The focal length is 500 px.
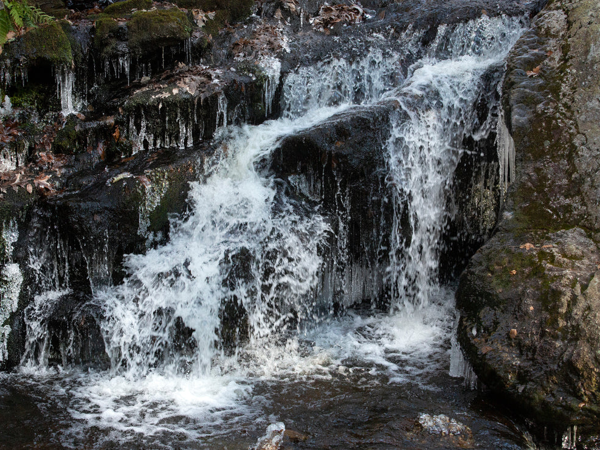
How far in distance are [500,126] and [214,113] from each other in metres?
3.81

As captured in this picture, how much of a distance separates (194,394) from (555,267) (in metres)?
3.67

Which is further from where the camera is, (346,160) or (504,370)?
(346,160)

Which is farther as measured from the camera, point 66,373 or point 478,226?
point 478,226

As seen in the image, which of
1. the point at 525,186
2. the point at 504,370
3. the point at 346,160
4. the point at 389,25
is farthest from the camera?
the point at 389,25

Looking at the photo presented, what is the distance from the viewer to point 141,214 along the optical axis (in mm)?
5985

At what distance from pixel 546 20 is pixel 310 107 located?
11.1 feet

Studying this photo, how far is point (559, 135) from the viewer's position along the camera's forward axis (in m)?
5.25

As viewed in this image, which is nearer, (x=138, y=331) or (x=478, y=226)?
(x=138, y=331)

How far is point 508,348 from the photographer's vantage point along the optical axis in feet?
14.4

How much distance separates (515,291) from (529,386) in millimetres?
837

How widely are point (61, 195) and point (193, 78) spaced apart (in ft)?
8.46

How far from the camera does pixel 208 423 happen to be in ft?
14.7

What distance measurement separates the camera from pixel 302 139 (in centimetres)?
637

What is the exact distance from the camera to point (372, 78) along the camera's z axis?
7.94m

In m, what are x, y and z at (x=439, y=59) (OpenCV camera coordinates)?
(2.26, -2.69, 8.08)

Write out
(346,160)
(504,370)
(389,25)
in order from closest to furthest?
(504,370)
(346,160)
(389,25)

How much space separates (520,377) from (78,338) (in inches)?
177

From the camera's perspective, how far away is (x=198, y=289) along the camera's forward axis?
5.80 m

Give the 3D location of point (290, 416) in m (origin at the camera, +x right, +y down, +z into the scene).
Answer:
(-0.08, 1.74, 4.54)

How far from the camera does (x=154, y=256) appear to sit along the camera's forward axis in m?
5.99

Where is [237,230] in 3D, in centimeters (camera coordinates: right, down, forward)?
(-78, 6, 617)

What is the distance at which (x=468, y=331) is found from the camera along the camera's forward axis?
4.67 metres
